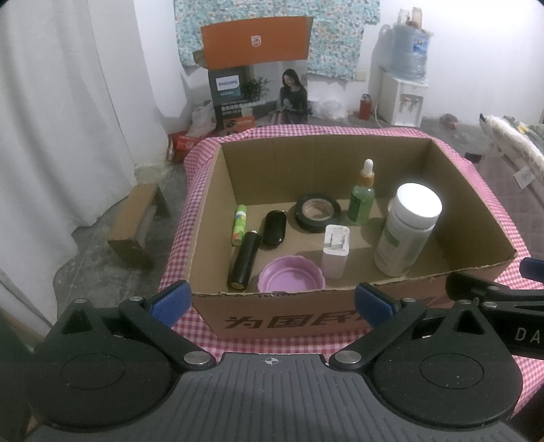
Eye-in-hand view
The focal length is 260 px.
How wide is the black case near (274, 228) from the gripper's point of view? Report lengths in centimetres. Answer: ~3.1 centimetres
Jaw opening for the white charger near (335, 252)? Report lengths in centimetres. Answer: ~2.9 centimetres
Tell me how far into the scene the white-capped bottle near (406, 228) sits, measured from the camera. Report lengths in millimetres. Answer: ~232 millimetres
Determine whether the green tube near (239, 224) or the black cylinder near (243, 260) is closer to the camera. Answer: The black cylinder
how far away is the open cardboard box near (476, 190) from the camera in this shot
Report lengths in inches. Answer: ~9.1 inches
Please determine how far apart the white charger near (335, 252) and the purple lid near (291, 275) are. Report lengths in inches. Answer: ~2.5 inches
